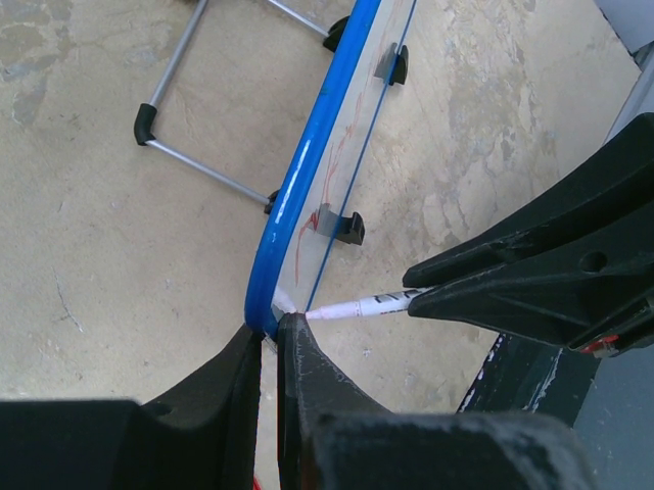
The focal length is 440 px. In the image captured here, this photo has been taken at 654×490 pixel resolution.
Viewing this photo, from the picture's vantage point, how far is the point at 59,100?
257 mm

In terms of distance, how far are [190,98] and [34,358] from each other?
0.19 meters

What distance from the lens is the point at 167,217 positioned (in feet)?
0.91

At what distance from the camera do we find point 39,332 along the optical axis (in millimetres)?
234

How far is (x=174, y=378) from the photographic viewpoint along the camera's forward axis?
26.3 centimetres

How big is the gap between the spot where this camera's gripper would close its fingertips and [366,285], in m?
0.20

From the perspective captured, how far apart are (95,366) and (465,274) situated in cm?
21.0

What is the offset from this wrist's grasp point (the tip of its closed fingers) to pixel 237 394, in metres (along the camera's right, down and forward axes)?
(0.000, 0.003, -0.066)

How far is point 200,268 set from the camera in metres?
0.28

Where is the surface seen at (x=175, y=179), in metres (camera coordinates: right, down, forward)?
(-0.100, -0.043, 0.282)

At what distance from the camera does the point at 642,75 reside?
0.57 m

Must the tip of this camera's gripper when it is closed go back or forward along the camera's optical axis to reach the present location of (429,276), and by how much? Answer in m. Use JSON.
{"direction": "forward", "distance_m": 0.073}

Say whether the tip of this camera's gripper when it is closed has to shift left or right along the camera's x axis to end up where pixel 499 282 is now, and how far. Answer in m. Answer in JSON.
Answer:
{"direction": "right", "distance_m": 0.091}

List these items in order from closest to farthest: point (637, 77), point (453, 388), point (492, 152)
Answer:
point (453, 388) < point (492, 152) < point (637, 77)

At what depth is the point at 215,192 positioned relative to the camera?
0.962ft

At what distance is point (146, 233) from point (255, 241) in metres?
0.07

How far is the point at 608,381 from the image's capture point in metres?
0.44

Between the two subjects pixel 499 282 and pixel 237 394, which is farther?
pixel 499 282

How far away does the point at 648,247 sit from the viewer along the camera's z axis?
16.1cm

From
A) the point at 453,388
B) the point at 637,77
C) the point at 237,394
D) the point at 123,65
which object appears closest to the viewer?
the point at 237,394

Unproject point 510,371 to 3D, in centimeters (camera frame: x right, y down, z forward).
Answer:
(15.9, 11.0, 39.0)

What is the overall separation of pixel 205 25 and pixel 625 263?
0.29 meters

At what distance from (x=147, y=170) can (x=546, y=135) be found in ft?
1.31

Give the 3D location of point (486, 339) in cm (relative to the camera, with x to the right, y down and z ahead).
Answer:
(13.7, 8.2, 38.6)

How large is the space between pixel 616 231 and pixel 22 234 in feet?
0.95

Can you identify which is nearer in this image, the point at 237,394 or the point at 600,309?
the point at 237,394
